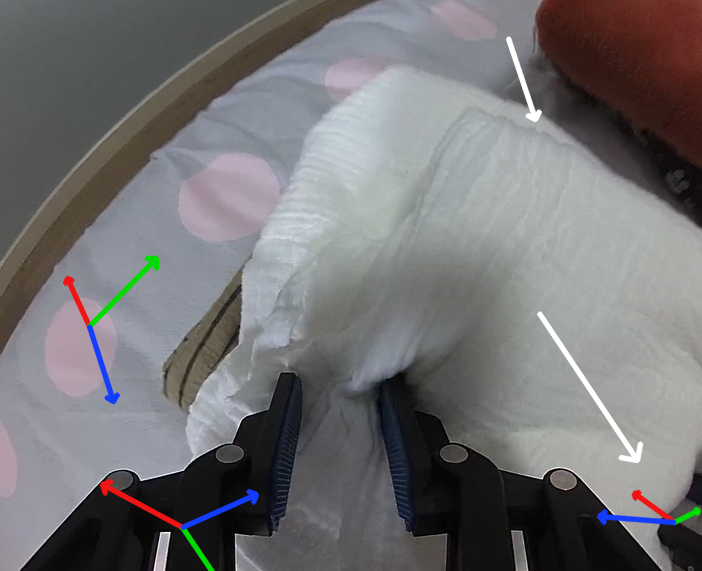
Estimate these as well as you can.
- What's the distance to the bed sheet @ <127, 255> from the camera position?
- 24.4 centimeters.
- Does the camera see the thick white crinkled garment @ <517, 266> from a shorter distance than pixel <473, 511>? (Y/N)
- N.
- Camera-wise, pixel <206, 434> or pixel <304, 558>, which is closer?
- Pixel <304, 558>.
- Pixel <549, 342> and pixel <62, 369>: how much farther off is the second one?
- 10.7 centimeters.
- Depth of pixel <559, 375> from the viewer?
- 11.0 centimeters.
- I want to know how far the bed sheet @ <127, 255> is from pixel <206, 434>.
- 18.6 centimeters.
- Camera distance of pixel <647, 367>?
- 10.7 centimeters.
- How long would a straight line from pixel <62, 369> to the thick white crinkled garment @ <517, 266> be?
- 30.4 centimeters.
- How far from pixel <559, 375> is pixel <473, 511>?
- 7.1 centimeters.
